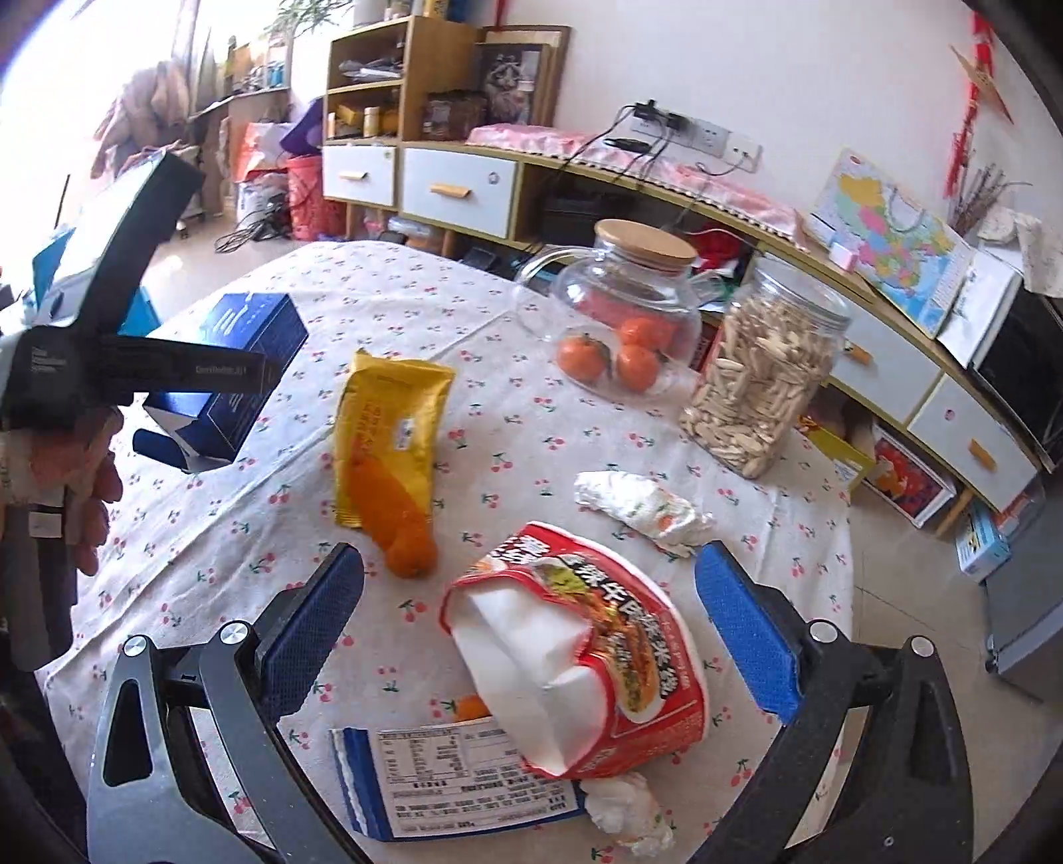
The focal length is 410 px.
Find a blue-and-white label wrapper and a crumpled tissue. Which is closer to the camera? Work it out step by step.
Blue-and-white label wrapper: at (432, 771), depth ≈ 11.9 cm
Crumpled tissue: at (638, 505), depth ≈ 23.0 cm
Compare the depths: 11.9 < 23.0
Closer to the camera: blue-and-white label wrapper
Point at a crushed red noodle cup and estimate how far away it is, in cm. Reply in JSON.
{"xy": [598, 652], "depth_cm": 12.7}
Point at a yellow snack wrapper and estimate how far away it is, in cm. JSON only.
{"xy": [392, 432], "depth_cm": 25.8}
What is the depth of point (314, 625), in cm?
7.5
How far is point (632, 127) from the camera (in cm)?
81.3
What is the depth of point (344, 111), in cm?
89.0
